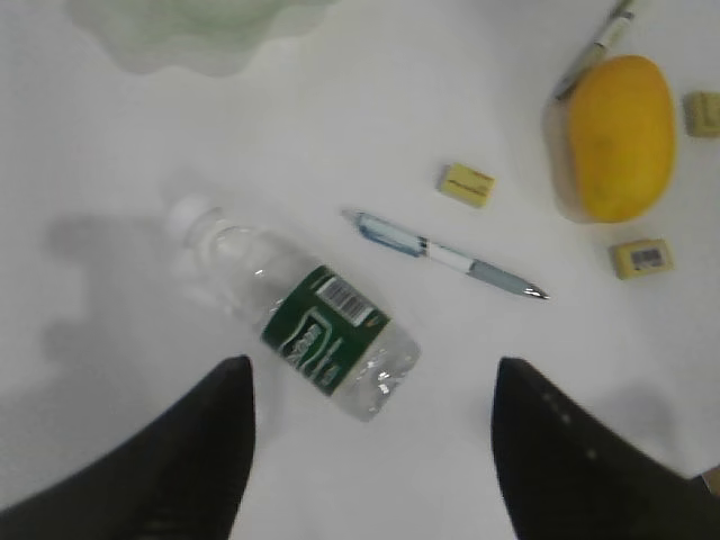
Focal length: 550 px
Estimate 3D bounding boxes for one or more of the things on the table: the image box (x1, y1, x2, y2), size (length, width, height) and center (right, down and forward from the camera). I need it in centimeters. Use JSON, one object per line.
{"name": "plastic bottle", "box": [169, 196, 420, 421], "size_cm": [18.5, 5.8, 5.6], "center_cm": [-5.0, 1.0, 34.1]}
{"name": "yellow mango", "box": [569, 56, 675, 223], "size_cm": [10.6, 5.9, 5.2], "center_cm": [17.0, -8.3, 36.9]}

